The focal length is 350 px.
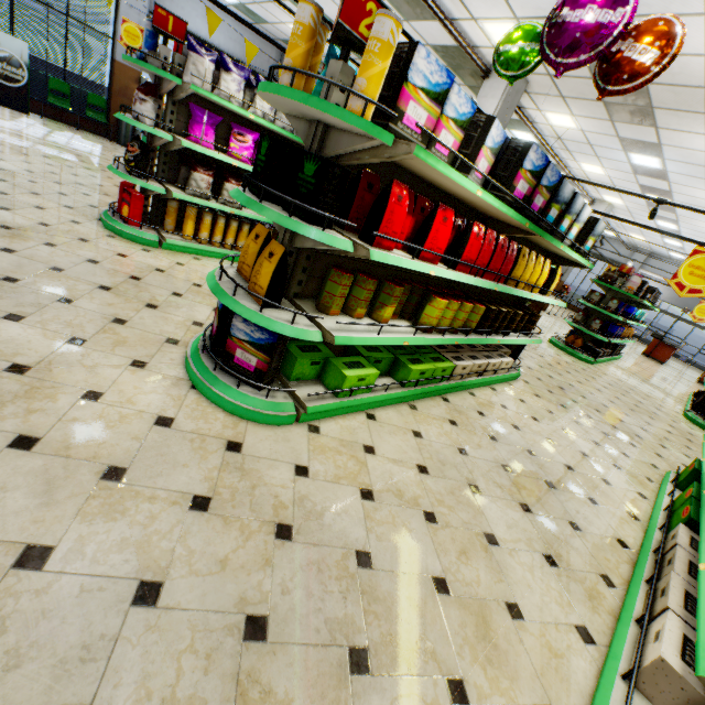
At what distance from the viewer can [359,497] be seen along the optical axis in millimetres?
2203

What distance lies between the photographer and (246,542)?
1684 mm

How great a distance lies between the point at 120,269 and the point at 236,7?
12304mm

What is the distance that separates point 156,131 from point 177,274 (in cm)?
165

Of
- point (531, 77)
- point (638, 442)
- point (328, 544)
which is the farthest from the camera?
point (531, 77)

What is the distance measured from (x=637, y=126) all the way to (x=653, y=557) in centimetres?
908

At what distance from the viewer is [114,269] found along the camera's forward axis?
11.9ft

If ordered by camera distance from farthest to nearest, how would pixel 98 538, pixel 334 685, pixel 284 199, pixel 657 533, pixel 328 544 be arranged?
pixel 657 533 > pixel 284 199 > pixel 328 544 > pixel 98 538 > pixel 334 685

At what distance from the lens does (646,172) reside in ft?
32.4

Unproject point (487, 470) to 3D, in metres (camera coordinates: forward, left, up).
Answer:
(3.01, -1.15, -1.01)

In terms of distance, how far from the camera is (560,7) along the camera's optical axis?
3.10 metres

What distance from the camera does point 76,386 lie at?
2.12 m

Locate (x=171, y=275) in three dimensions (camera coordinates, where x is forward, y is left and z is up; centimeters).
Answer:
(403, 207, 88)

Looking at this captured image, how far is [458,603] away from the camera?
6.01 feet

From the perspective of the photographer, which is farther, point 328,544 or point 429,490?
point 429,490

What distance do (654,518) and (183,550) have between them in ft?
12.6

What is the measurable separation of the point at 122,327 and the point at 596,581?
3.89m

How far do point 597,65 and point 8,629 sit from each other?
506 centimetres

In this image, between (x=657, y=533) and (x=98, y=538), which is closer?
(x=98, y=538)

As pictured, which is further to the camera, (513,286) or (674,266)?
(674,266)

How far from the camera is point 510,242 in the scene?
332 cm

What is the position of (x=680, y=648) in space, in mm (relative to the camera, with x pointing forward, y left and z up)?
(1641, -1525, -1377)

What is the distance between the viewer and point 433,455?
114 inches
